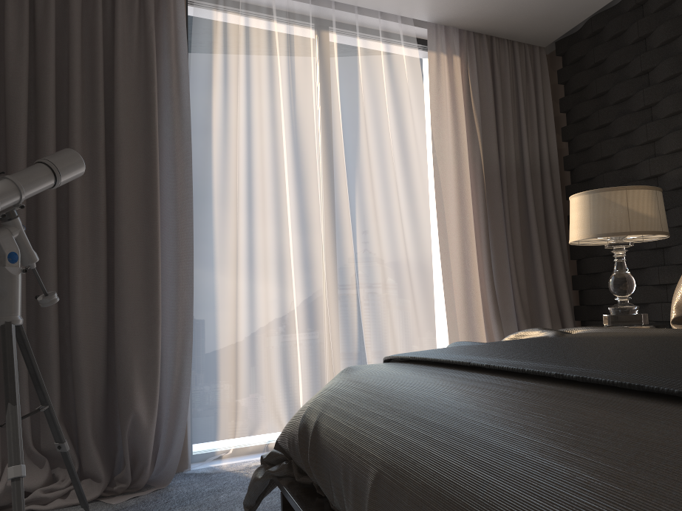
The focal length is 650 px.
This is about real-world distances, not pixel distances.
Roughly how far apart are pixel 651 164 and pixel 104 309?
286cm

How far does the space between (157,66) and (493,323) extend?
2322 mm

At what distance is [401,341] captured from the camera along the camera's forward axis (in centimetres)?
377

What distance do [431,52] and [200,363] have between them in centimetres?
230

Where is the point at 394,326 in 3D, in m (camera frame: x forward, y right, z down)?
(3.75, 0.31, 0.41)

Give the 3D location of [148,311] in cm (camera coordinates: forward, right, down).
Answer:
(303, -85, 25)

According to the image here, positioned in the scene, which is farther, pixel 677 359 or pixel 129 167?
pixel 129 167

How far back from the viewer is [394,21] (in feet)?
12.9

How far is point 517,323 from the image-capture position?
397cm

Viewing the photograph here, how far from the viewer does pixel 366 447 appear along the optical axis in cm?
128

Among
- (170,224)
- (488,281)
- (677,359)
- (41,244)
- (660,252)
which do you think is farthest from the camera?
(488,281)

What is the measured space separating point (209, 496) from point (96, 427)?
572mm

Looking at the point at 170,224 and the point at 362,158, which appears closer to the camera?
the point at 170,224

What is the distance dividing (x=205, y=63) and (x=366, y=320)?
1621 millimetres

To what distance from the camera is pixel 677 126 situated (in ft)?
10.7

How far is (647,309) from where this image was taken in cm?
350

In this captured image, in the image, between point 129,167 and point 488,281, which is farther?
point 488,281

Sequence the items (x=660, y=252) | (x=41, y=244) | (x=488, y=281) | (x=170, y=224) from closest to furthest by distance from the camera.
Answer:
(x=41, y=244) < (x=170, y=224) < (x=660, y=252) < (x=488, y=281)

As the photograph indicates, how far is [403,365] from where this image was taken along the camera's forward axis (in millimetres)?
1739

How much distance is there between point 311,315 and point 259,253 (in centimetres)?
44

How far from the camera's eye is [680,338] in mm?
1394

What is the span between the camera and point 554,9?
381 cm

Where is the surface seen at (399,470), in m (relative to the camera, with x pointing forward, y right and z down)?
(1.10, 0.10, 0.36)
